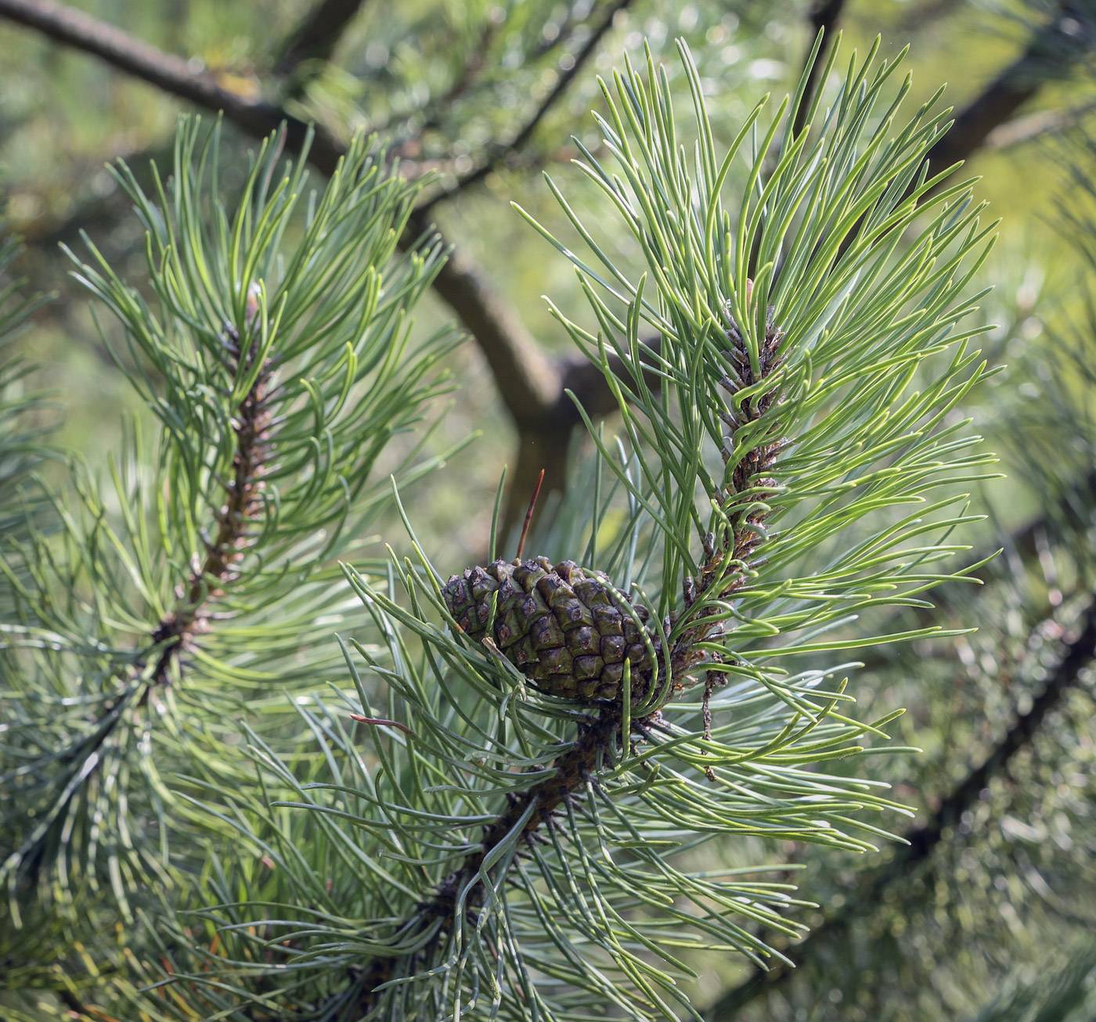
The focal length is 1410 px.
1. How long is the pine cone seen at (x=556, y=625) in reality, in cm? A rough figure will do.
4
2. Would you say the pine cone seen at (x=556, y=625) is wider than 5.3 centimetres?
no
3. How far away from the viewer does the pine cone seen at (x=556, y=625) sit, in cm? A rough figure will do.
27
